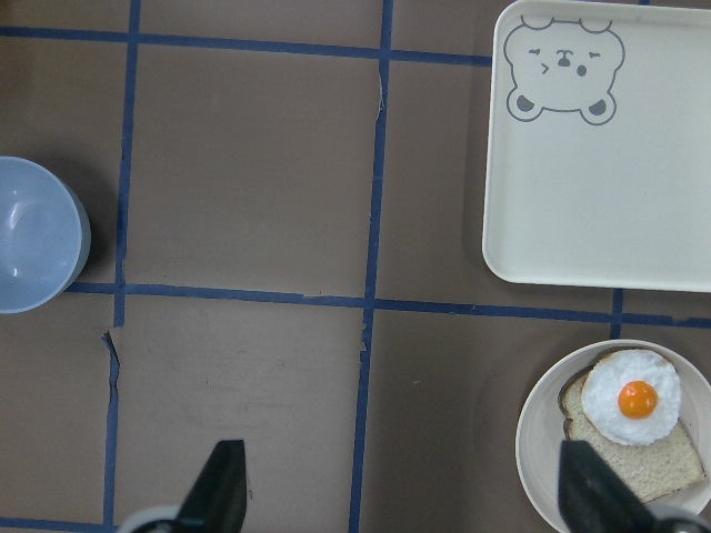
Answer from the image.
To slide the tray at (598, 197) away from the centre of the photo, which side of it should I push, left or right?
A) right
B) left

B)

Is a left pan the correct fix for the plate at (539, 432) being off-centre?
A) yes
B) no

B)

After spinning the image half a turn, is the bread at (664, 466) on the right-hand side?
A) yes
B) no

B)

